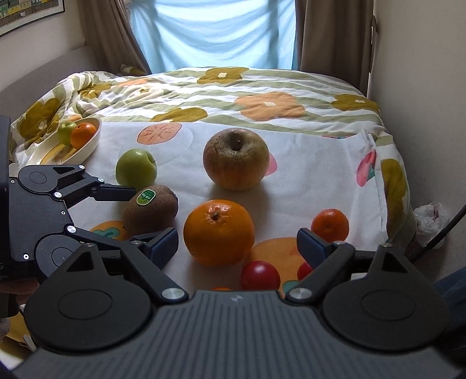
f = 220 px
<question>The orange at (x=219, y=229) is the target. Does the green apple at (x=136, y=167) need to go farther from the camera or closer to it to reach it? Answer with one word.</question>
<answer>closer</answer>
<question>Picture the camera frozen in place: which way must the green apple at (x=136, y=167) move to reach the horizontal centre of the image?</question>
<answer>right</answer>
<question>To reach the kiwi, does the brown apple at (x=235, y=158) need to go left or right, judging by the image?</question>
<answer>left</answer>
<question>Is the green apple at (x=136, y=167) found to the left or right of the orange at (x=219, y=229) in this wrist-cam image?</question>
<answer>left</answer>
<question>Based on the image, is the brown apple at (x=235, y=158) less than 0.03 m across?</question>
<answer>no</answer>
<question>Ignoring horizontal offset, is the orange at (x=219, y=229) down or up from the green apple at (x=136, y=167) in the frame?</question>
<answer>down</answer>
<question>In image coordinates, must the brown apple at (x=235, y=158) move up or down to reach the orange at (x=219, y=229)?</question>
<answer>down</answer>
